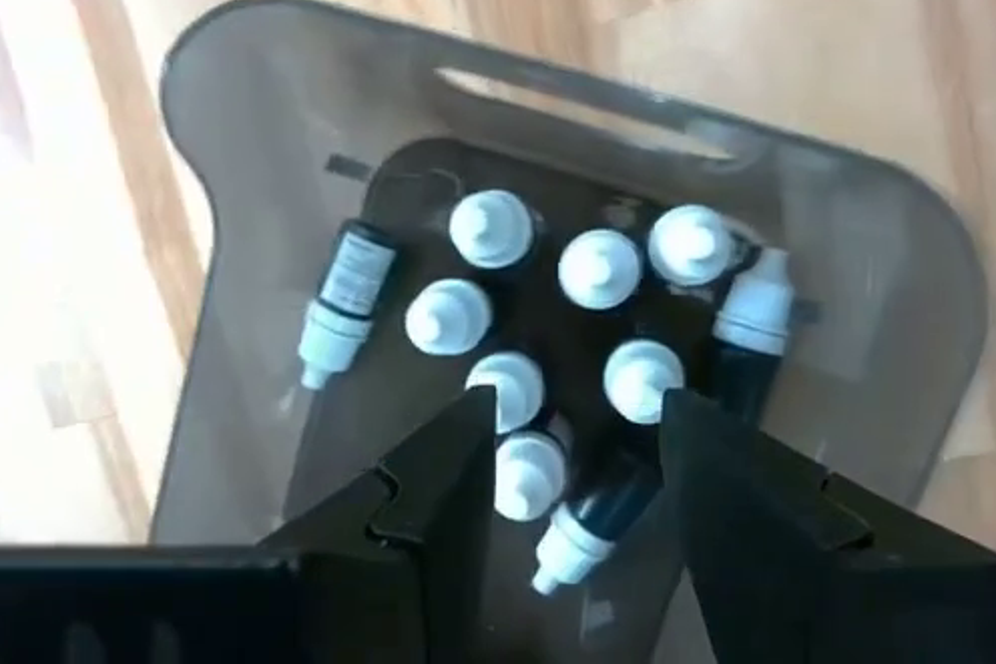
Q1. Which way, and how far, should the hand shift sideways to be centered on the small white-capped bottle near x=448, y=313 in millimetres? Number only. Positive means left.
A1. 28

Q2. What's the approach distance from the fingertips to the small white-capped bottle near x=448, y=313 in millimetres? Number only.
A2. 37

